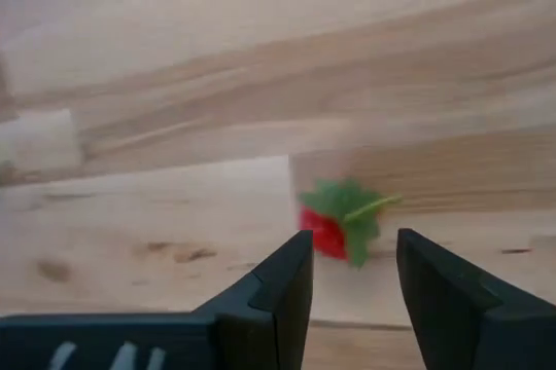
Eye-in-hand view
<question>Does the hand's line of travel pass the red strawberry at column 326, row 231 at a distance of 0.05 m or less? Return a boolean.</question>
<answer>true</answer>
<question>Tell me how much farther the gripper must advance to line up with the red strawberry at column 326, row 231. Tell me briefly.</question>
<answer>About 0.044 m.</answer>
